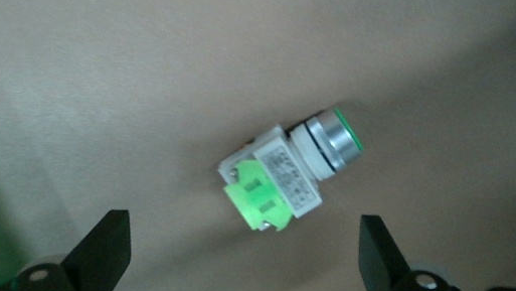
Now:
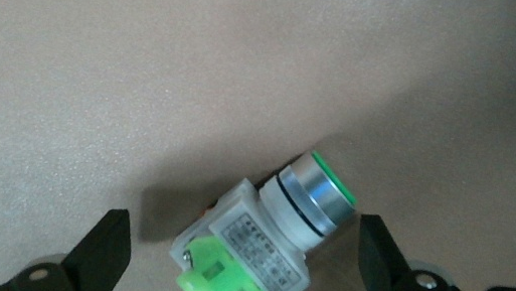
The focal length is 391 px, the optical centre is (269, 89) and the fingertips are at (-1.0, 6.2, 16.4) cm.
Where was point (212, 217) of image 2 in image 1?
[253, 147]
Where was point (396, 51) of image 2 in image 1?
[409, 39]
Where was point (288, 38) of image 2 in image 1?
[325, 19]
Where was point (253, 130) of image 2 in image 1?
[289, 87]
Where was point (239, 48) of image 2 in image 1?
[286, 22]
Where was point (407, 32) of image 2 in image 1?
[420, 25]
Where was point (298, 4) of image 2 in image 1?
out of view
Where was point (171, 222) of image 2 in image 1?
[216, 151]
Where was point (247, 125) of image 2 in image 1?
[285, 83]
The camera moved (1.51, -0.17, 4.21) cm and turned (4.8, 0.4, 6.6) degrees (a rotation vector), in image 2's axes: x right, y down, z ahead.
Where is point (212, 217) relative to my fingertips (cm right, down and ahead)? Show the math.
In image 1: (253, 147)
Lens distortion: small
With the camera's turn undone = (253, 147) rotated by (-4.8, -0.4, -6.6) degrees = (259, 183)
Disparity in x = 259 - 212 = 47 px
Pixels from centre = 259 - 269 = -10 px
Depth = (focal length * move right - pixels from centre * move ahead) / disparity = (391 * 1.51 - (-10) * 4.21) / 47 = (590.41 - (-42.1)) / 47 = 632.51 / 47 = 13.5 cm
Right of the camera = (x - centre x) * depth / focal length = (212 - 269) * 13.5 / 391 = -2.0 cm
Down from the camera = (y - centre y) * depth / focal length = (217 - 89) * 13.5 / 391 = 4.4 cm
Offset = (right, down, depth) - fingertips = (-2.0, 4.4, 13.5) - (-1.0, 6.2, 16.4) = (-1.0, -1.8, -2.9) cm
If I closed now, would that point be between the fingertips? no
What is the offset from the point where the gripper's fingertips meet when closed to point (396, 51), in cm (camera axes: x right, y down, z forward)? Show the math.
In image 1: (409, 39)
Lens distortion: small
With the camera's turn undone = (409, 39) rotated by (-4.8, -0.4, -6.6) degrees = (400, 57)
Disparity in y = 57 - 51 = 6 px, too small to triangulate
Depth by eye ≈ 15.1 cm
Right of the camera = (x - centre x) * depth / focal length = (396 - 269) * 15.1 / 391 = 4.9 cm
Down from the camera = (y - centre y) * depth / focal length = (51 - 89) * 15.1 / 391 = -1.5 cm
Offset = (right, down, depth) - fingertips = (4.9, -1.5, 15.1) - (-1.0, 6.2, 16.4) = (5.9, -7.7, -1.3) cm
If I closed now, would that point be between the fingertips? no
